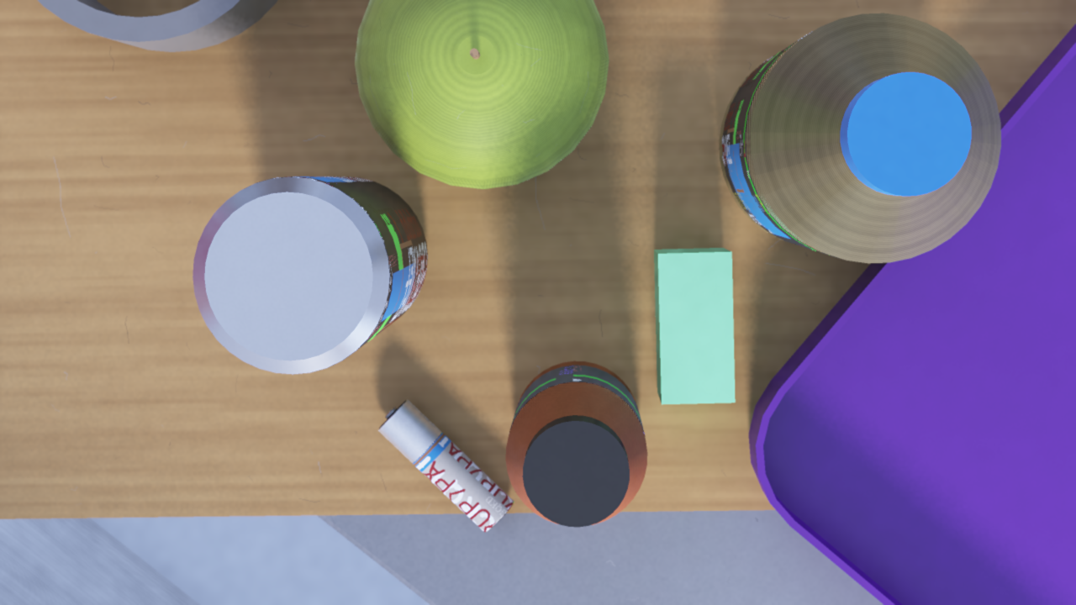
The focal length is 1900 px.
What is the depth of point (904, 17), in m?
0.51
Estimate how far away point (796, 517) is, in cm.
63.3
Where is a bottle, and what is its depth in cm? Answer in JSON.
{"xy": [577, 444], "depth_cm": 53.0}
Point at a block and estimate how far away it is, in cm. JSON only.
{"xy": [694, 325], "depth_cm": 60.2}
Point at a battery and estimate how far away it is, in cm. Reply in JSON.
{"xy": [445, 465], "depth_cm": 62.8}
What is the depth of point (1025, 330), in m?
0.63
